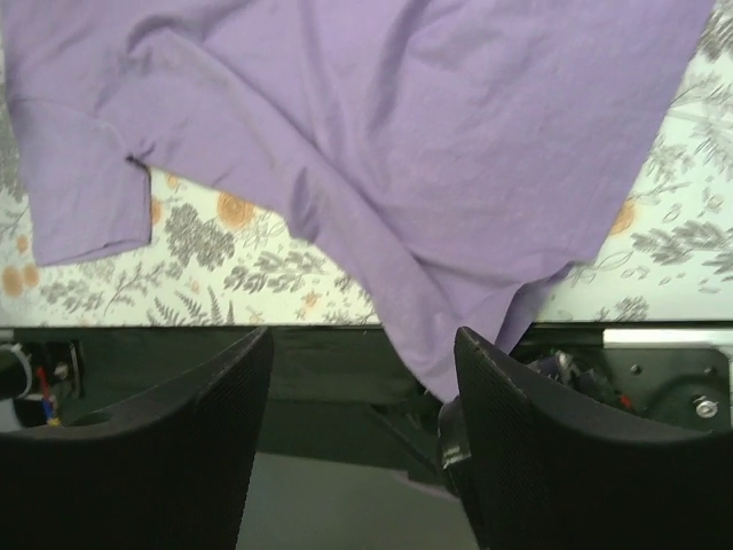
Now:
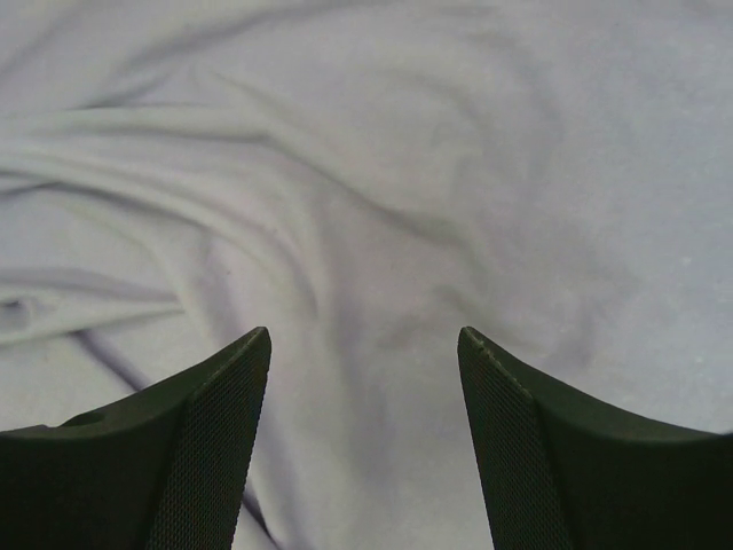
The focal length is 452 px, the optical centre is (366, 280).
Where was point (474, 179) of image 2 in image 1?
out of view
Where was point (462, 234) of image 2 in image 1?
out of view
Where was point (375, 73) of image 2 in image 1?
out of view
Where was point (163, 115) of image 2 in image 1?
out of view
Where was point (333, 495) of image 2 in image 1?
[333, 129]
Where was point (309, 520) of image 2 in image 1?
[325, 156]
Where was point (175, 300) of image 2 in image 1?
[211, 69]
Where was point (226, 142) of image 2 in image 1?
out of view
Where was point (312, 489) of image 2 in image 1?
[320, 134]
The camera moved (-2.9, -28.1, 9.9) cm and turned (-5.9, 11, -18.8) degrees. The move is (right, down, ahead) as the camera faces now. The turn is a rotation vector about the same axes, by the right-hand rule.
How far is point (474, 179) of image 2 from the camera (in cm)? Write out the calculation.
In image 1: out of view, so can't triangulate
Estimated depth ≈ 20.1 cm
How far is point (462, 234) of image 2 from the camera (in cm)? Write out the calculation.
In image 1: out of view, so can't triangulate
Estimated depth ≈ 20.5 cm
